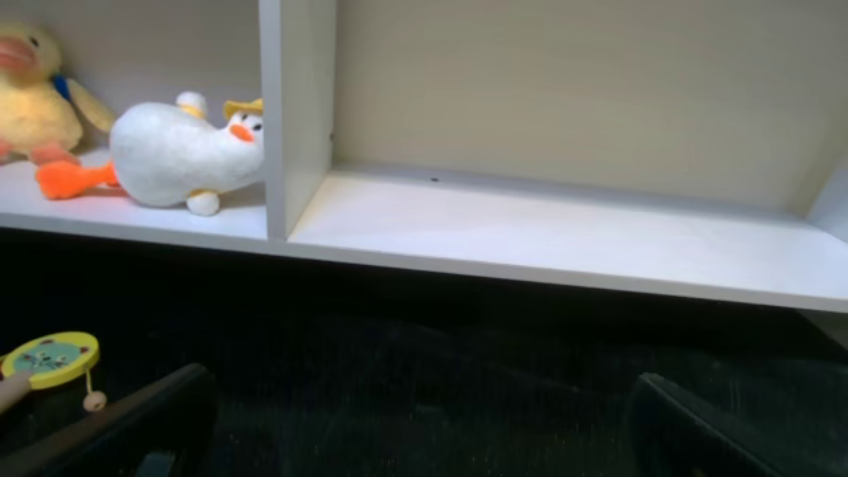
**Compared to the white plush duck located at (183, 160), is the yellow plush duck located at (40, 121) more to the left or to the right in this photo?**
Left.

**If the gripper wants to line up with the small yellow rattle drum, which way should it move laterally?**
Left.

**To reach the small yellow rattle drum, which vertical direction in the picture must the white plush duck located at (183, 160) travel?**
Down.

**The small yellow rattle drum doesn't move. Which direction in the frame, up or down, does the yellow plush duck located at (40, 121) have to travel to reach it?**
Down.

